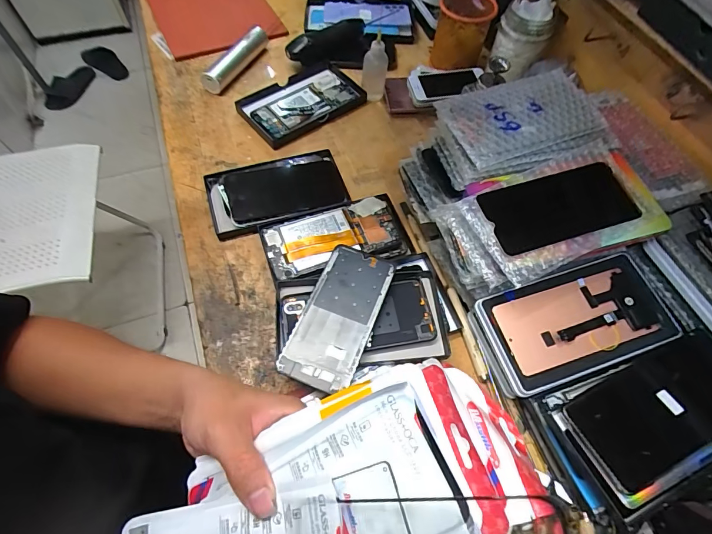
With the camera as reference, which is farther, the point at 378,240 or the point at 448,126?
the point at 378,240

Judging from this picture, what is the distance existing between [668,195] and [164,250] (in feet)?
4.060

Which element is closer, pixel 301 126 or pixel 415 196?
pixel 415 196

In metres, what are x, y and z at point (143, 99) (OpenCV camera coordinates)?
(-0.770, -0.607, 1.401)

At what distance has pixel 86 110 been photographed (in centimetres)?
129.5

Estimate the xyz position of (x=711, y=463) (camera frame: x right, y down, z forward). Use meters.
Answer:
(0.294, 0.162, 0.320)

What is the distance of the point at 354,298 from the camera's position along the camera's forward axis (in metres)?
0.405

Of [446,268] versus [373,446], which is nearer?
[373,446]

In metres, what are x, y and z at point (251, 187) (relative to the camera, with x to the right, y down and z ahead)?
(-0.129, -0.098, 0.478)

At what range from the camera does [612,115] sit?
452 millimetres

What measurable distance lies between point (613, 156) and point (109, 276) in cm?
125.0

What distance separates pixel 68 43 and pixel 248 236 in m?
1.459

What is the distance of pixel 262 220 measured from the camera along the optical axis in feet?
1.544

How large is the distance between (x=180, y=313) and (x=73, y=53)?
105.4 centimetres

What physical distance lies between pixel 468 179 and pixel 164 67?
0.502m

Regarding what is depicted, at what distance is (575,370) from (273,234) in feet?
1.130

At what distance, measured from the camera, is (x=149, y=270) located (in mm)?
1167

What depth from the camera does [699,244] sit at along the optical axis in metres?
0.385

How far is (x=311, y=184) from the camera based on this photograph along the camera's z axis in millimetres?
489

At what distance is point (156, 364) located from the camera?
334 mm

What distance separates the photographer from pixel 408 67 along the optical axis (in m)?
0.661

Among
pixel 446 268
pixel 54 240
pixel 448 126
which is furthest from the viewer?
pixel 54 240

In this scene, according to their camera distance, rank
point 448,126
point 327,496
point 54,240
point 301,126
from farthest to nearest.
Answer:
point 54,240
point 301,126
point 448,126
point 327,496
